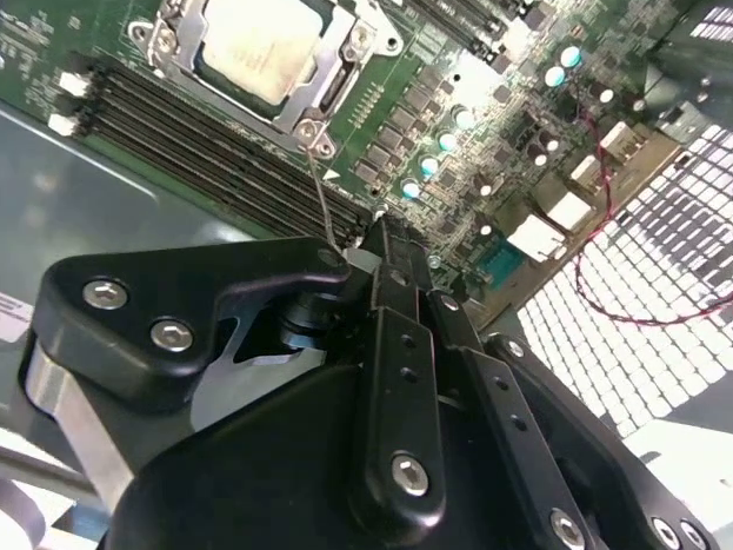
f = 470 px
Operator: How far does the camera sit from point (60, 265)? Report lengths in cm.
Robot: Roughly 7.1 cm.
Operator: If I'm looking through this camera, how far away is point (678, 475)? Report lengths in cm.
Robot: 13.4 cm.
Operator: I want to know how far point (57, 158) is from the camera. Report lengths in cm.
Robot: 21.9 cm from the camera.
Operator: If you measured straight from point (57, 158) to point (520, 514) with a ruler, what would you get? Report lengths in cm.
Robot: It comes to 24.6 cm.
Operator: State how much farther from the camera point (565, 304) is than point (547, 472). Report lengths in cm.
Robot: Just about 13.0 cm.
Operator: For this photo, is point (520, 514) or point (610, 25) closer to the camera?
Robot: It's point (520, 514).
